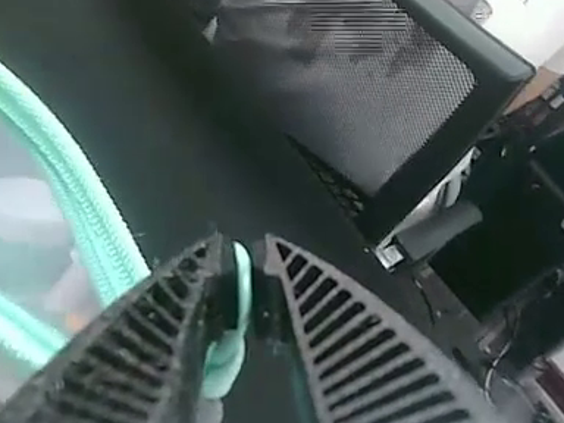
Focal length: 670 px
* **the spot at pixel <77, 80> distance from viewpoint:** 495 millimetres
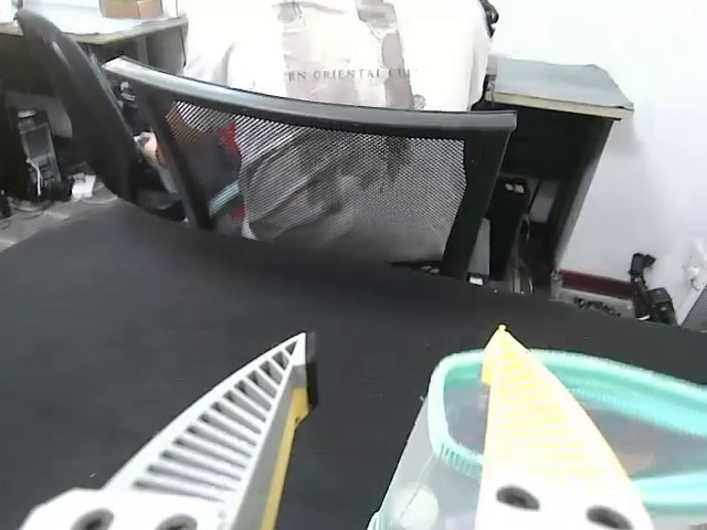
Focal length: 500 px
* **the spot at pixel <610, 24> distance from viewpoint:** 1376 millimetres
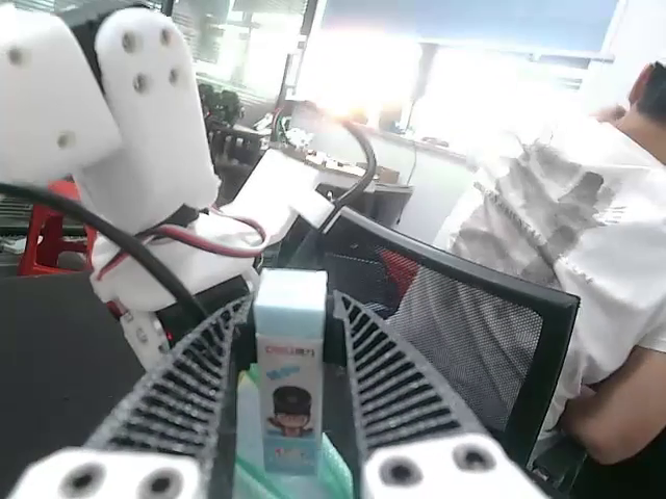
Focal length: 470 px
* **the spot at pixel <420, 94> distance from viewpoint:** 2456 millimetres
